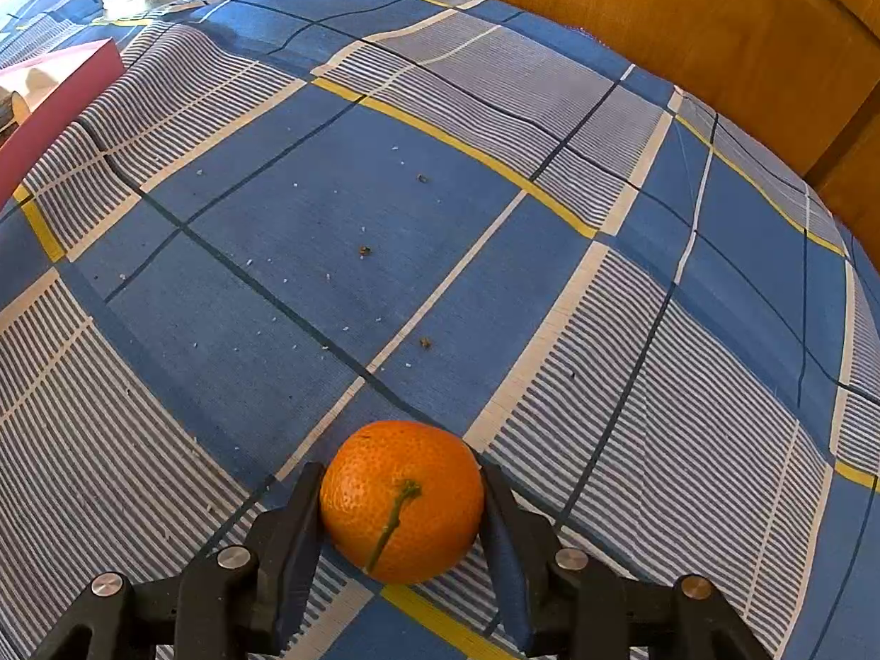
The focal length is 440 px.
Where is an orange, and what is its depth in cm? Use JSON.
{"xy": [401, 492], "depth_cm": 9.2}
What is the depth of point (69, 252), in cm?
14.4
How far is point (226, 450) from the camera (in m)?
0.12
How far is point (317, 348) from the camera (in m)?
0.14
